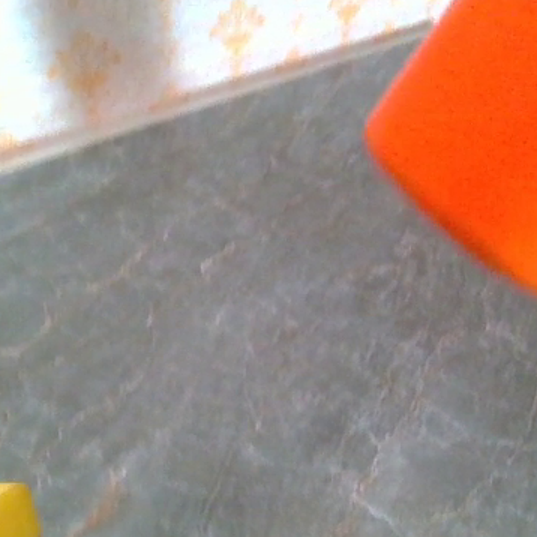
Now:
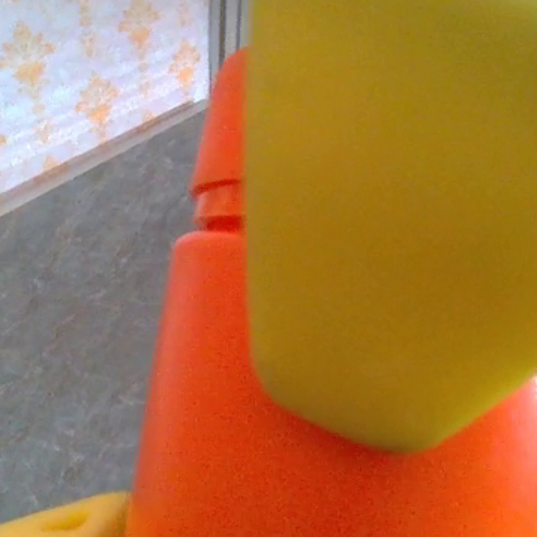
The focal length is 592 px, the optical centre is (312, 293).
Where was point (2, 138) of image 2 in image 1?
[261, 20]
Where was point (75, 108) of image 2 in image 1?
[329, 4]
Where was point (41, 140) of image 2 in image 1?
[292, 29]
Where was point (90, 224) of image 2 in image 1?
[325, 117]
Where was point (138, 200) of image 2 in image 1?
[372, 104]
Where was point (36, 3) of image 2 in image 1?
out of view
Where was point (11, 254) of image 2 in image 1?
[252, 129]
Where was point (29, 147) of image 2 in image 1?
[280, 34]
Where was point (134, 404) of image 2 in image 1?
[348, 290]
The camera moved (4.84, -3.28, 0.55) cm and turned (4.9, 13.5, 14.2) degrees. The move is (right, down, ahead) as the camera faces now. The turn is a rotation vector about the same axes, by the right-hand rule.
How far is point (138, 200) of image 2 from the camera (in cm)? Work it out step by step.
Match in image 1: (372, 104)
Lens distortion: small
With the camera's turn undone = (372, 104) rotated by (-4.9, -13.5, -14.2) degrees = (192, 165)
Disparity in x = 192 - 138 = 54 px
Pixels from centre = 192 - 312 = -120 px
Depth = (focal length * move right - pixels from centre * move ahead) / disparity = (592 * 4.84 - (-120) * 0.55) / 54 = (2865.28 - (-66)) / 54 = 2931.28 / 54 = 54.3 cm
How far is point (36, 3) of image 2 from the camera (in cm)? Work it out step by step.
Match in image 1: out of view, so can't triangulate
Estimated depth ≈ 49.5 cm
